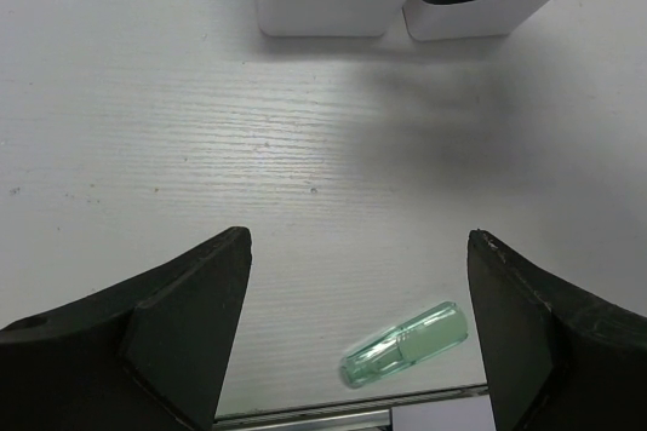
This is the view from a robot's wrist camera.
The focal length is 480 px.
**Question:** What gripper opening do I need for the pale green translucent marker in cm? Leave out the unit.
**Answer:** 2.4

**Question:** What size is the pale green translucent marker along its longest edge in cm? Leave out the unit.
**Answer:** 8.7

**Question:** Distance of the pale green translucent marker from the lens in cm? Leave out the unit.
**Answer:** 30.8

